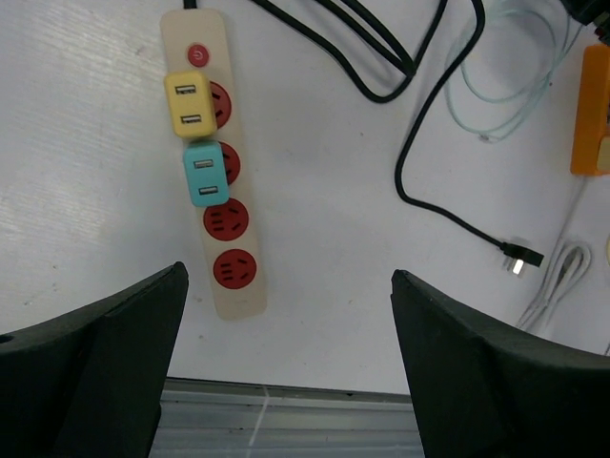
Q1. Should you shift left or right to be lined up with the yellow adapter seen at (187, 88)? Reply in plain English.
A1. Measured against the claw, the yellow adapter seen at (187, 88) lies left.

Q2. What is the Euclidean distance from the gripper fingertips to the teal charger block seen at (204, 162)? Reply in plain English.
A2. The separation between the fingertips and the teal charger block seen at (204, 162) measures 133 millimeters.

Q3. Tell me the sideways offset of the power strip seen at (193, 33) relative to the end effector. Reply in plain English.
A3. Laterally, the power strip seen at (193, 33) lies away from the gripper tips by 76 millimeters to the left.

